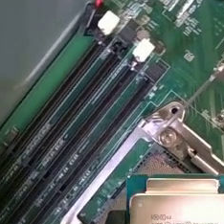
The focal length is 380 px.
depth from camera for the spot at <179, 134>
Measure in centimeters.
18.3cm
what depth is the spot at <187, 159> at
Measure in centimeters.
18.8cm
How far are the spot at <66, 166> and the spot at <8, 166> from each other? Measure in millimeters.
29mm
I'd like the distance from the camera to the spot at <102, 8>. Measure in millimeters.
182mm
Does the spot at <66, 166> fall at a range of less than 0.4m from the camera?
yes
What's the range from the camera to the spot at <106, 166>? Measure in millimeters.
194mm
